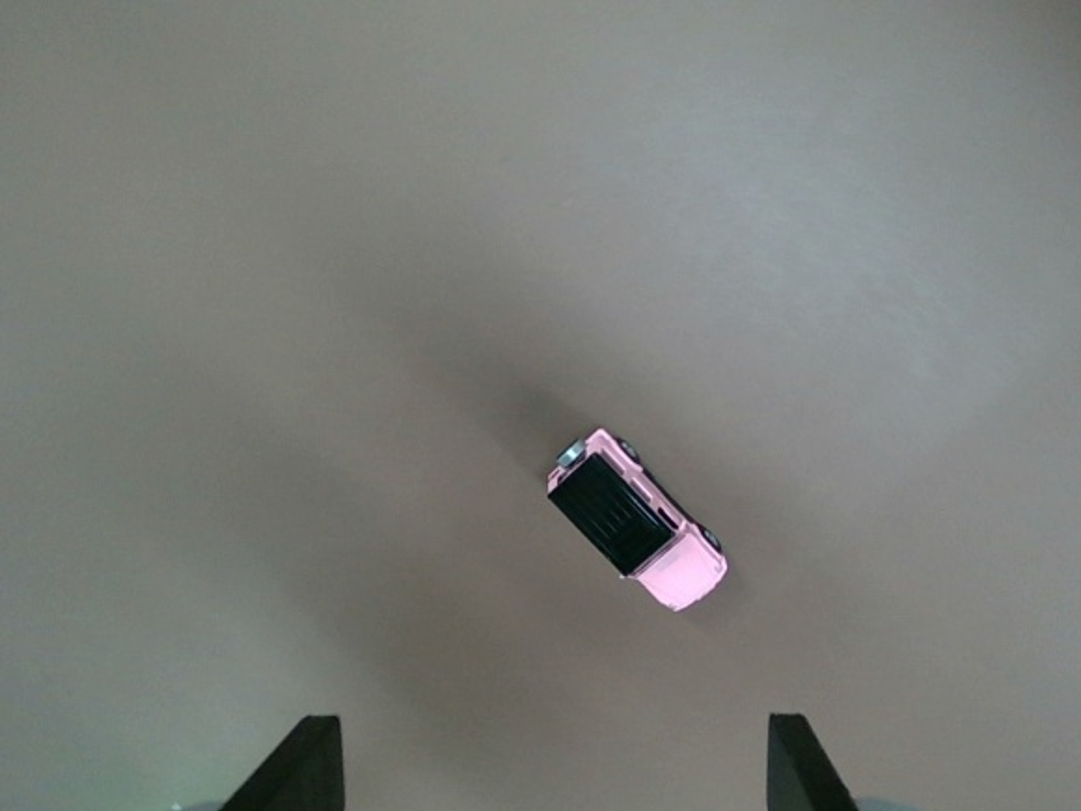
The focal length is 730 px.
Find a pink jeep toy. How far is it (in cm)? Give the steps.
Position in the image: (602, 485)
Opposite edges: (567, 448), (705, 594)
Apparent size = √((705 - 567)² + (594 - 448)²) = 201 px
True size ≈ 12.8 cm
Depth = focal length · true size / apparent size = 730 · 12.8 / 201 = 46.5 cm
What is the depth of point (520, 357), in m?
0.470
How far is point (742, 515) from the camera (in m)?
0.476
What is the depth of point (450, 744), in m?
0.543
